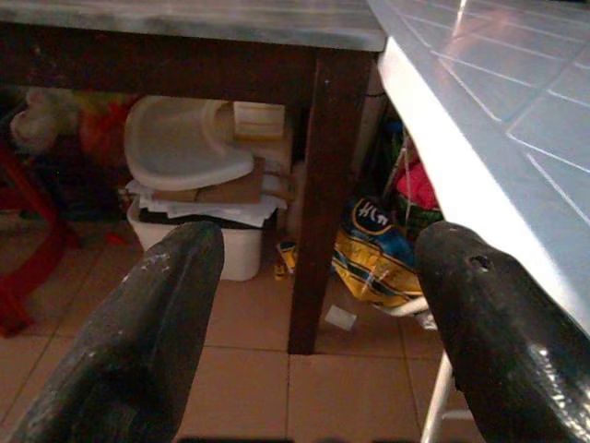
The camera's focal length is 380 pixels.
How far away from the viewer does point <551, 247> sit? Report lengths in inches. 5.7 inches.
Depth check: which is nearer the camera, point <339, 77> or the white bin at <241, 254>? Point <339, 77>.
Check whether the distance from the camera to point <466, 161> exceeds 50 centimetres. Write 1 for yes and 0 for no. 0
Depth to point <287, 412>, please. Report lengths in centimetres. 77.9 centimetres.
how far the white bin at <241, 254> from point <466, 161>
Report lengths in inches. 29.7 inches.
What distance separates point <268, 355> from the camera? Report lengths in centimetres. 86.7 centimetres.
